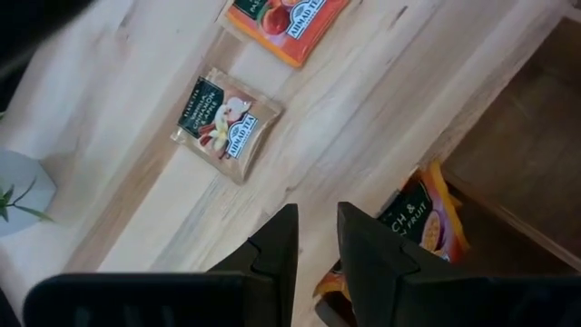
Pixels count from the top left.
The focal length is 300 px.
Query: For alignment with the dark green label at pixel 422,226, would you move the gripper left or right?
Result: Right.
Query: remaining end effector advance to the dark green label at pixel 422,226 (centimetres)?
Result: Roughly 0.7 cm.
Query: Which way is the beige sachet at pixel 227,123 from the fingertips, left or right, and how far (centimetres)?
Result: 5.9 cm left.
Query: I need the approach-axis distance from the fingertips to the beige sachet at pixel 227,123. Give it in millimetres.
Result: Roughly 120 mm.
